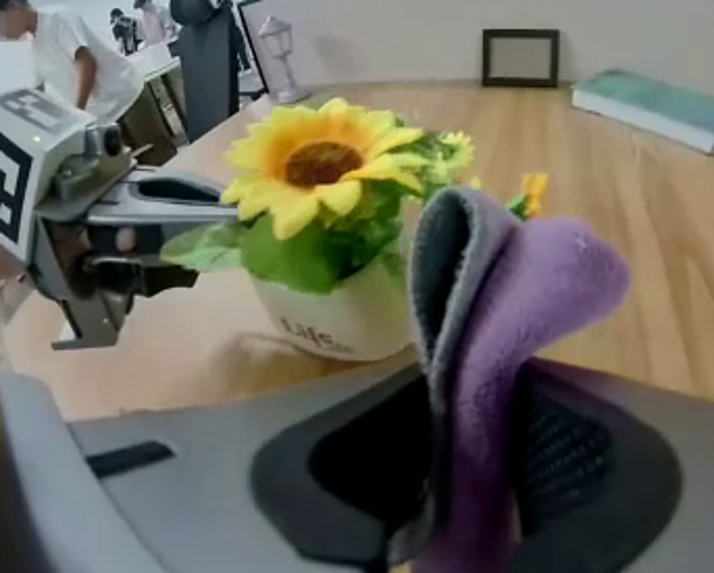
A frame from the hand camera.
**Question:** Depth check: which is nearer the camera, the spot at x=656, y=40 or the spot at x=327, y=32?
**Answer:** the spot at x=656, y=40

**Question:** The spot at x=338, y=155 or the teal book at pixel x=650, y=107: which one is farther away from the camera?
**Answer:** the teal book at pixel x=650, y=107

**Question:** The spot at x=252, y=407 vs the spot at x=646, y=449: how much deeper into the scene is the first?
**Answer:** 3.9 centimeters

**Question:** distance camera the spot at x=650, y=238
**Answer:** 19.6 centimeters

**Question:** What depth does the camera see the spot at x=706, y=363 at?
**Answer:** 13.1 centimeters

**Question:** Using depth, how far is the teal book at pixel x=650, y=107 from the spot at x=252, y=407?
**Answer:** 53.9 centimeters

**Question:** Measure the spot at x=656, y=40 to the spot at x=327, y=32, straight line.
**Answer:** 70.9 centimeters

